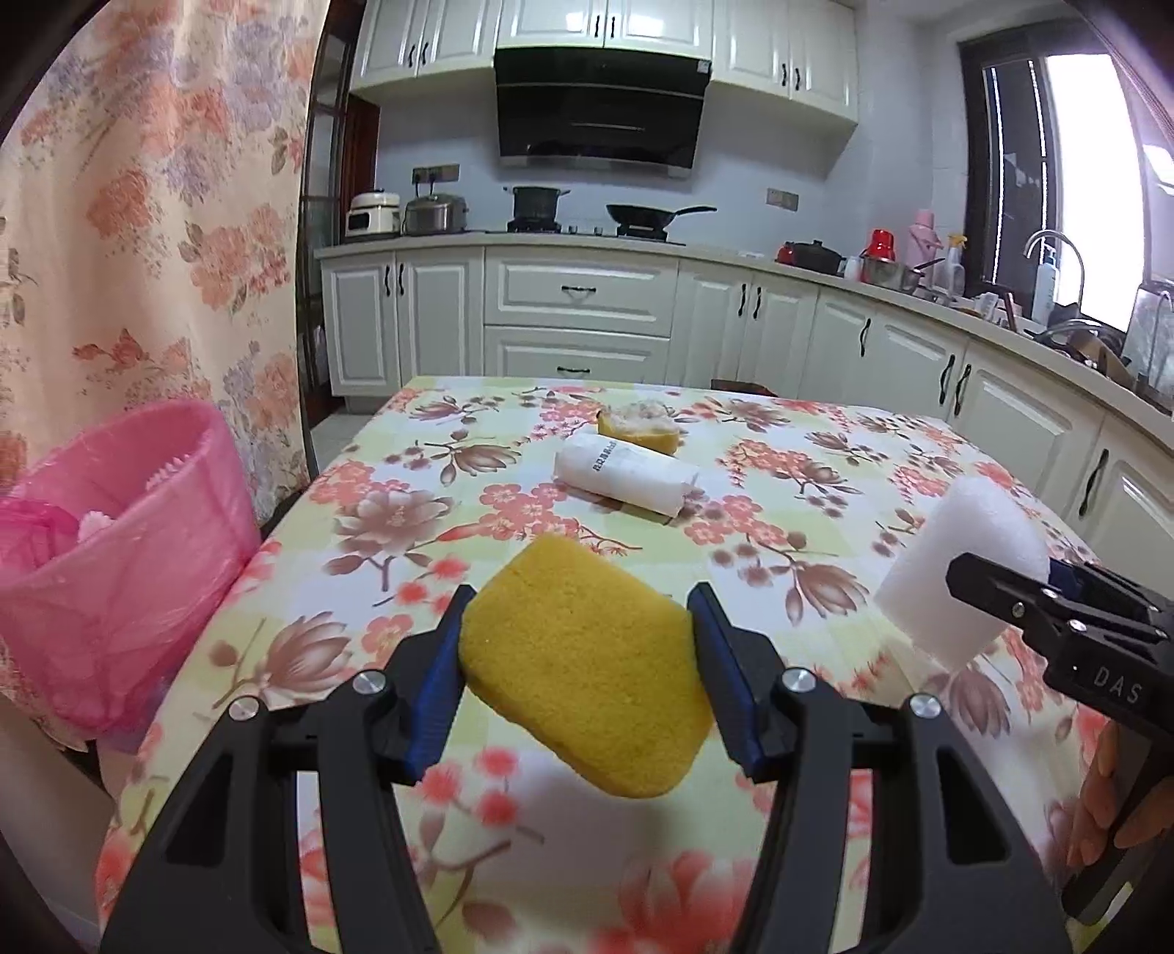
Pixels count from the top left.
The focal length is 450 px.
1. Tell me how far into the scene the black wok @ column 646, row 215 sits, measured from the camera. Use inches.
64.1
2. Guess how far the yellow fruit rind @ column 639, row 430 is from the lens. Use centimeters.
34.7
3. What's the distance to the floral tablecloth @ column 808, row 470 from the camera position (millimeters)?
367
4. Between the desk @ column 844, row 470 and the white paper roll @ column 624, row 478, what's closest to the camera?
white paper roll
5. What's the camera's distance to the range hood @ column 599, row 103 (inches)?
56.6
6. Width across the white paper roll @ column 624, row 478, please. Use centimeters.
3.9
